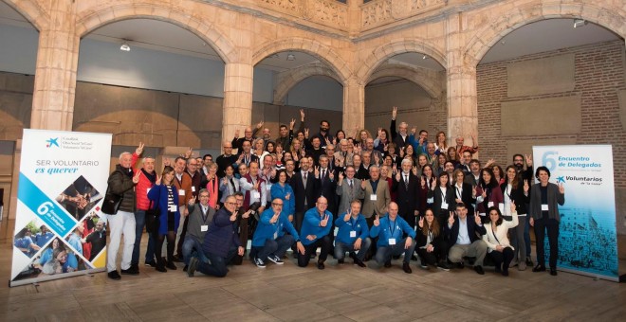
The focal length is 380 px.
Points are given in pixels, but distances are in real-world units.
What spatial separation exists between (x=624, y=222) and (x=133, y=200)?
10916 millimetres

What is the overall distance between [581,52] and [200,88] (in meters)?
11.0

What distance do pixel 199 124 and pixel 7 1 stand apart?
588 cm

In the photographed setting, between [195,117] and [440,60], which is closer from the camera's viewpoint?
[440,60]

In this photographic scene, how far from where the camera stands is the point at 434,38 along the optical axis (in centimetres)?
918

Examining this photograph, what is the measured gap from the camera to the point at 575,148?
222 inches

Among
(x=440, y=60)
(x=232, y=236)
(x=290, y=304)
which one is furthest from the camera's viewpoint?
(x=440, y=60)

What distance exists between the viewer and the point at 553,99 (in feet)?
34.2

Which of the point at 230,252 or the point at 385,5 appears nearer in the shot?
the point at 230,252

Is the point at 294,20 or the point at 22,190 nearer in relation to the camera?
the point at 22,190

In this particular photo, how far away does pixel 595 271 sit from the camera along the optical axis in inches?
211

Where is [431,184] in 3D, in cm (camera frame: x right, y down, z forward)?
(196, 39, 629)

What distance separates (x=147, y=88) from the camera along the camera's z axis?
1139 centimetres

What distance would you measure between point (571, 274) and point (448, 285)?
2.18 meters

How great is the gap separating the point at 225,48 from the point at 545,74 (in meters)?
8.72

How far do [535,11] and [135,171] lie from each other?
313 inches

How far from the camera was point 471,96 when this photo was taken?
8492 mm

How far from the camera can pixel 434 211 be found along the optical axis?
5.98 metres

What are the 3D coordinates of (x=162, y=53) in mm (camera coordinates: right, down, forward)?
(-4645, -3326, 11703)

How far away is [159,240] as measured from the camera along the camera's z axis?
5086mm

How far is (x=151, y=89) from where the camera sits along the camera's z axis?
1141 centimetres

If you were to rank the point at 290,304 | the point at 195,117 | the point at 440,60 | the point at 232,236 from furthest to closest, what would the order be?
1. the point at 195,117
2. the point at 440,60
3. the point at 232,236
4. the point at 290,304

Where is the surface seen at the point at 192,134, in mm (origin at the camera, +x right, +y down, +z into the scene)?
(-3774, -844, 11820)
